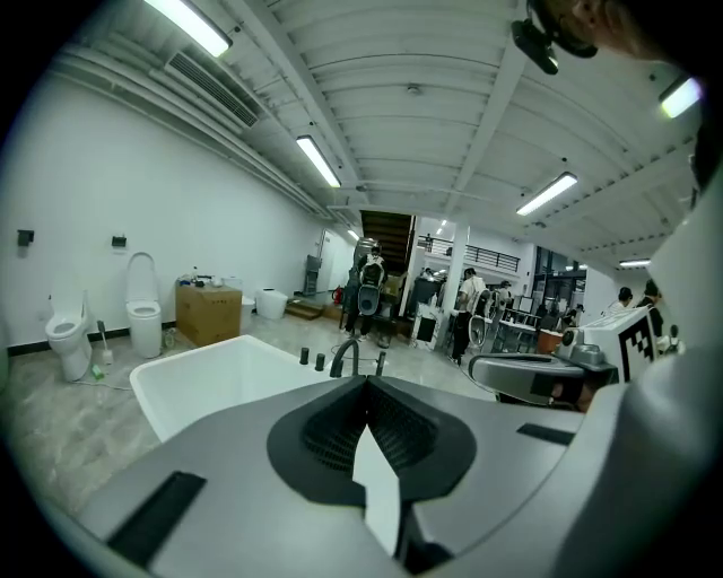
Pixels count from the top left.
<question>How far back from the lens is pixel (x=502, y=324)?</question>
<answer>3.08 meters</answer>
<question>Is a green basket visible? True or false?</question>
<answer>false</answer>
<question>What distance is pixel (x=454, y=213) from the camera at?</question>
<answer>3.18 meters</answer>
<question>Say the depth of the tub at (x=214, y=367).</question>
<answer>0.70 meters</answer>
